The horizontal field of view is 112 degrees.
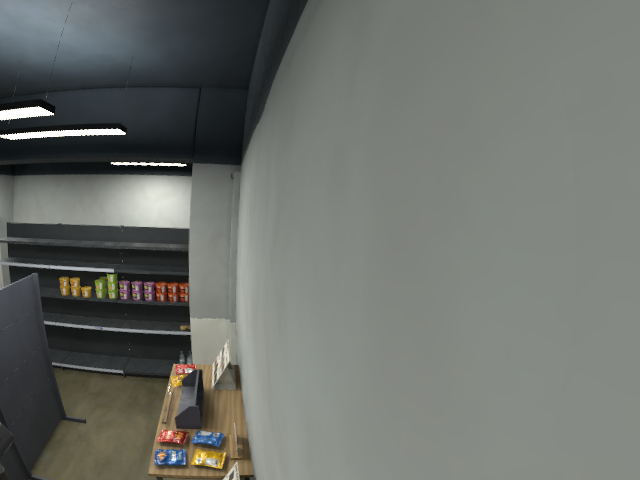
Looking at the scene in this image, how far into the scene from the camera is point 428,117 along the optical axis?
0.177 meters

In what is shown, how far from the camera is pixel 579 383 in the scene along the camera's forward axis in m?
0.079

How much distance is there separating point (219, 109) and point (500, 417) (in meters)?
3.682

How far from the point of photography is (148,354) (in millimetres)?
3855

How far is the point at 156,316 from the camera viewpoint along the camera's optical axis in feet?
12.596

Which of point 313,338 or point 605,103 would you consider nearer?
point 605,103

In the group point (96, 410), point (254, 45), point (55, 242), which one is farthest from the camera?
point (55, 242)

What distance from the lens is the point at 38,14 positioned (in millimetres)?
1232

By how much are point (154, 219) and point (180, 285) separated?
7.912 ft

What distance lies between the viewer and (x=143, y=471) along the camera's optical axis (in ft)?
6.718

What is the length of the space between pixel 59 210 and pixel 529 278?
22.735 feet

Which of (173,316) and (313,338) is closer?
(313,338)

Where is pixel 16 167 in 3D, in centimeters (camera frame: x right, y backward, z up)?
(-603.0, -441.8, 144.0)

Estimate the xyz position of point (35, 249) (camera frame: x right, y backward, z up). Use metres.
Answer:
(-3.827, -3.243, -0.128)

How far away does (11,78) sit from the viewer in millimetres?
2034

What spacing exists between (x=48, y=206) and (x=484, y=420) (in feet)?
23.177

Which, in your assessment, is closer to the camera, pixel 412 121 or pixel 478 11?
pixel 478 11

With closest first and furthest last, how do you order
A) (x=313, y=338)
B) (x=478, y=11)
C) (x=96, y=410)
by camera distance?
(x=478, y=11) → (x=313, y=338) → (x=96, y=410)

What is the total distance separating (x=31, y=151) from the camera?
2677 millimetres

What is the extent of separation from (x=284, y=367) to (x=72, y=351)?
4.705 m

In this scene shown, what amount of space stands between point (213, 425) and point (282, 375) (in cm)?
169.5

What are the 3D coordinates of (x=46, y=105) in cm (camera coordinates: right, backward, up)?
(-156.7, -130.4, 77.1)

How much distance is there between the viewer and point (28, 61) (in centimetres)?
182.1
